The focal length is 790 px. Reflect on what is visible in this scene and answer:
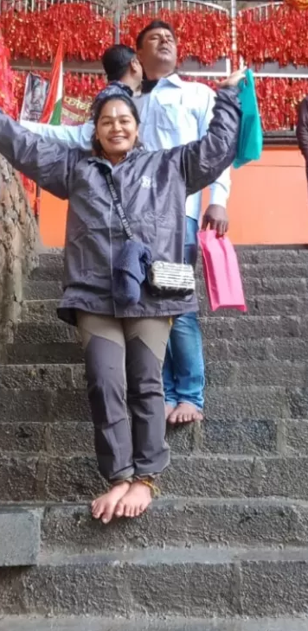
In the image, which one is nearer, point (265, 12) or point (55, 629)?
point (55, 629)

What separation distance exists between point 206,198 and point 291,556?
1722mm

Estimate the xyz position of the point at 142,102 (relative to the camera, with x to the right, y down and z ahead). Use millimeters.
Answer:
(-49, -897, 3312)

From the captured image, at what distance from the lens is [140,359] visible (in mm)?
2582

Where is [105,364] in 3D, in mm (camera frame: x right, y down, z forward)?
(-155, 155, 2532)

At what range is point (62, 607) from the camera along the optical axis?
227 centimetres

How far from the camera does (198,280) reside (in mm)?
4515

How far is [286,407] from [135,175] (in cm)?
113

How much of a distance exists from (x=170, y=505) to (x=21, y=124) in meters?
1.47

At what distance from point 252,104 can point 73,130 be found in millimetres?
721

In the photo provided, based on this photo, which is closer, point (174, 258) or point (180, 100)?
point (174, 258)

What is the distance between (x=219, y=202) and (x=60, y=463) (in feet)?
3.95

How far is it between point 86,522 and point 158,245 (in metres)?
0.93

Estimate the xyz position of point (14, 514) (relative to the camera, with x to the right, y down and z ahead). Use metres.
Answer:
(-0.40, 0.57, 2.31)

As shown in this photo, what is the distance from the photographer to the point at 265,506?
8.17ft

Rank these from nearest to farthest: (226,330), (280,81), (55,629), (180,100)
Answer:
(55,629), (180,100), (226,330), (280,81)

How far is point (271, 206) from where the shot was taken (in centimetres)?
898

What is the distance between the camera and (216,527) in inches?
97.8

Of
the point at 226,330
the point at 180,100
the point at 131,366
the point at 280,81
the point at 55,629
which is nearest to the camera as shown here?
the point at 55,629

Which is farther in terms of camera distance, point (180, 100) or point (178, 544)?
point (180, 100)

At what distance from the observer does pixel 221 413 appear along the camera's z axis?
316 centimetres

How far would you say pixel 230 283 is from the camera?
3021 millimetres

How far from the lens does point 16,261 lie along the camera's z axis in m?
4.49
